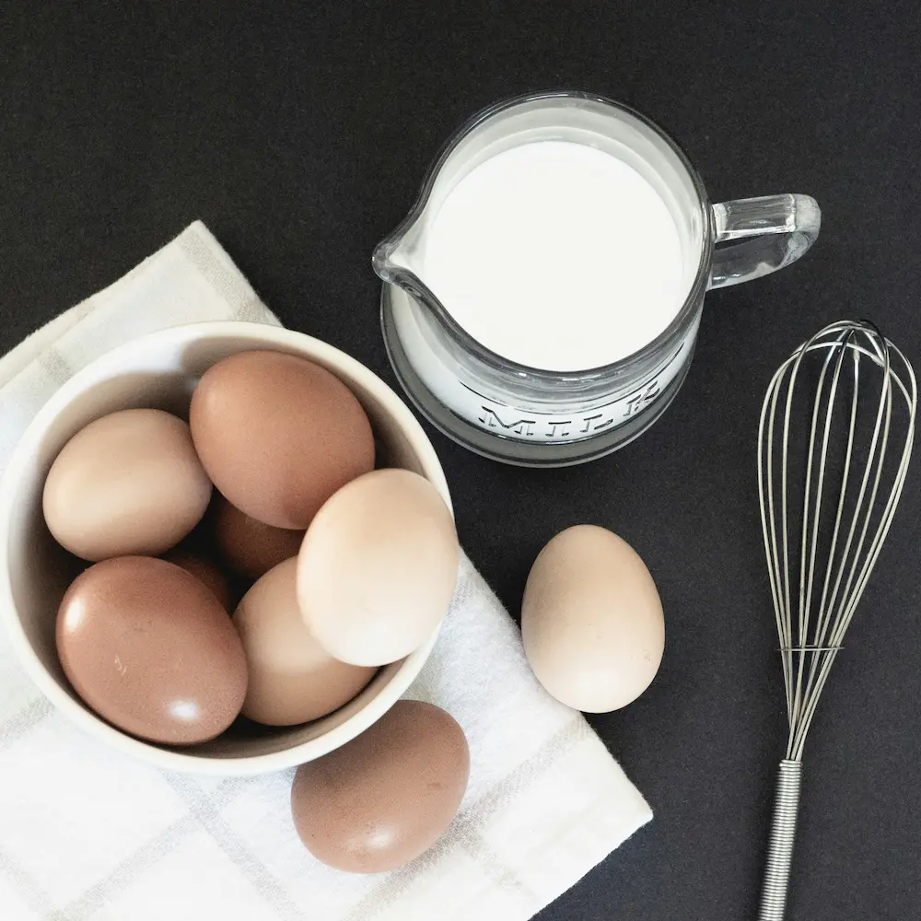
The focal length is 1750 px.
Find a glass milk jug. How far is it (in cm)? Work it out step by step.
Pixel: (600, 390)
Edges: (413, 398), (807, 195)
Size in pixels = sqrt((807 - 413)^2 + (398 - 195)^2) = 443 px
Physical size: about 13.8 cm
Distance from the camera = focal length * physical size / size in pixels = 1750 * 13.8 / 443 = 54.5 cm
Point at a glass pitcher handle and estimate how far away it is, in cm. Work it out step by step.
Pixel: (762, 236)
Edges: (713, 263), (818, 204)
Size in pixels = sqrt((818 - 713)^2 + (263 - 204)^2) = 120 px
Physical size: about 3.7 cm
Distance from the camera = focal length * physical size / size in pixels = 1750 * 3.7 / 120 = 54.0 cm
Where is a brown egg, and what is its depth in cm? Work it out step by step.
Pixel: (378, 567)
Edges: (349, 661), (408, 472)
Size in pixels = sqrt((408 - 349)^2 + (661 - 472)^2) = 198 px
Physical size: about 5.1 cm
Distance from the camera = focal length * physical size / size in pixels = 1750 * 5.1 / 198 = 45.1 cm
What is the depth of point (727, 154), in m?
0.621
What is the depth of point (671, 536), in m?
0.597
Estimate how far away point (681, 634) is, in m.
0.595
